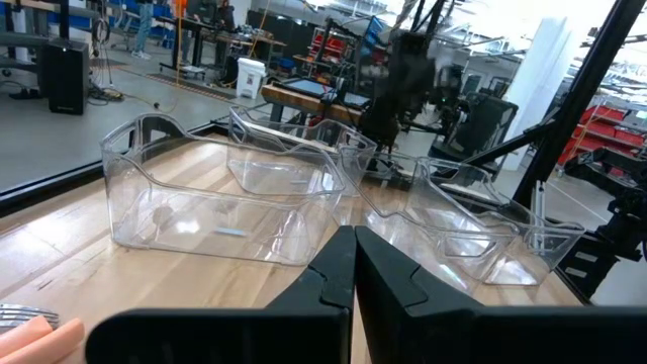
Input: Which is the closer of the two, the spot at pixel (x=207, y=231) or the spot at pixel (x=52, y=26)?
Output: spot at pixel (x=207, y=231)
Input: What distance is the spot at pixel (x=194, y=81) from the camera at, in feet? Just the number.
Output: 16.9
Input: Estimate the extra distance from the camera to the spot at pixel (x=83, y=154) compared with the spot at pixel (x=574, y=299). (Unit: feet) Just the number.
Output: 6.2
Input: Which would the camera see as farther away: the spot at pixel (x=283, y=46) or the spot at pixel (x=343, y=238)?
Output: spot at pixel (x=283, y=46)
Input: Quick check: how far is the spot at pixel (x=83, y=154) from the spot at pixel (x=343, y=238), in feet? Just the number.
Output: 9.5
